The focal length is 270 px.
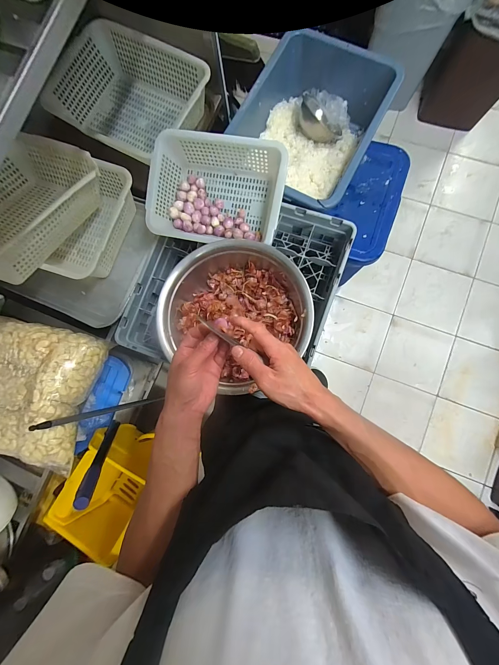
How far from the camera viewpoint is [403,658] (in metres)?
0.135

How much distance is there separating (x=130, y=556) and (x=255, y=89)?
1.123m

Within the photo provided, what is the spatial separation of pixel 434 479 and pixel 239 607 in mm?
253

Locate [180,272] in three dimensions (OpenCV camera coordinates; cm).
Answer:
(-15.5, -13.6, 60.4)

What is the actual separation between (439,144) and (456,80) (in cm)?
24.9

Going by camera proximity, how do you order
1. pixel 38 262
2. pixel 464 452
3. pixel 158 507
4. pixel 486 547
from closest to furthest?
pixel 486 547 < pixel 158 507 < pixel 38 262 < pixel 464 452

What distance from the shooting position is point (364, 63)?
2.599 feet

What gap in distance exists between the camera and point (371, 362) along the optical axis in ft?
4.284

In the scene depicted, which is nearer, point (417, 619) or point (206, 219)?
point (417, 619)

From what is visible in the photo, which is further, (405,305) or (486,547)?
(405,305)

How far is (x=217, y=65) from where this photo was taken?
2.394 feet

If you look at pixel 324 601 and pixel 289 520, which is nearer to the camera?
pixel 324 601

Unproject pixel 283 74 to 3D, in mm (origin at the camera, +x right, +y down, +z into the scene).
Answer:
(109, -830, 857)

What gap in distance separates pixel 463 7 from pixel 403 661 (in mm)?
1817

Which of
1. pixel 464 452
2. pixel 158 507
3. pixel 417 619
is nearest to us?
pixel 417 619

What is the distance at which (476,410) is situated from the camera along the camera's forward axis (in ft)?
4.034

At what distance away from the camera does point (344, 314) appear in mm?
1356

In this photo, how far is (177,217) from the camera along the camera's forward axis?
69.9 cm

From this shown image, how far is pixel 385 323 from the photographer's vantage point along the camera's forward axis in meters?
1.319

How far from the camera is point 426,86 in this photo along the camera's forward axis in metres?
1.372

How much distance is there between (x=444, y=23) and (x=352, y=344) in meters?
1.352

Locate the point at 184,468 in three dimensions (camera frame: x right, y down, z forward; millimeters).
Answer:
(-86, 181, 356)

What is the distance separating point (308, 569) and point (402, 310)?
1.379 m
